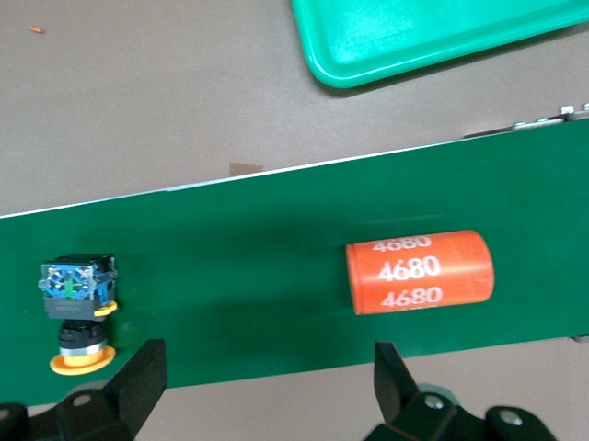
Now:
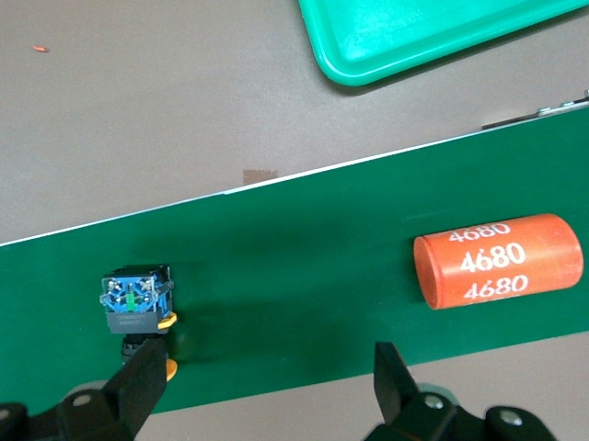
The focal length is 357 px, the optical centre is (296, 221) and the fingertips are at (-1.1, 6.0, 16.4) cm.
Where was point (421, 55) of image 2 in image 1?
[408, 63]
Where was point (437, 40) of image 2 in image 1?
[425, 49]
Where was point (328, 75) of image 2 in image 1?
[316, 76]
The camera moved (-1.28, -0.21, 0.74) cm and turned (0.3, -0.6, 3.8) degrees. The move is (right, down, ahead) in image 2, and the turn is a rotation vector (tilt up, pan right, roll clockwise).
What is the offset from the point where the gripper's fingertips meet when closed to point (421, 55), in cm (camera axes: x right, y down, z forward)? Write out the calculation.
Same point in image 1: (408, 63)
Lens distortion: small
Without the rotation = (408, 63) rotated by (-0.3, 0.6, -3.8) degrees = (401, 58)
Parallax in x = 401 - 421 = -20 px
Pixels from centre = 401 - 296 = 105 px
Depth = (focal length * move right - pixels from centre * move ahead) / parallax = (357 * (-1.28) - 105 * 0.74) / (-20) = (-456.96 - 77.7) / (-20) = -534.66 / (-20) = 26.7 cm
Right of the camera: about 9.5 cm
Down from the camera: about -12.6 cm
Offset = (right, down, depth) - fingertips = (9.5, -12.6, 26.7) - (-1.1, 6.0, 16.4) = (10.6, -18.6, 10.3) cm
Between the fingers? no
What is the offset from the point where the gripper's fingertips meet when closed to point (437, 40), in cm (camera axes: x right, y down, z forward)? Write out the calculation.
Same point in image 1: (425, 49)
Lens distortion: small
Without the rotation = (425, 49) rotated by (-0.3, 0.6, -3.8) degrees = (417, 42)
Parallax in x = 417 - 437 = -20 px
Pixels from centre = 417 - 296 = 121 px
Depth = (focal length * move right - pixels from centre * move ahead) / parallax = (357 * (-1.28) - 121 * 0.74) / (-20) = (-456.96 - 89.54) / (-20) = -546.5 / (-20) = 27.3 cm
Right of the camera: about 10.9 cm
Down from the camera: about -14.0 cm
Offset = (right, down, depth) - fingertips = (10.9, -14.0, 27.3) - (-1.1, 6.0, 16.4) = (12.0, -20.0, 10.9) cm
Between the fingers? no
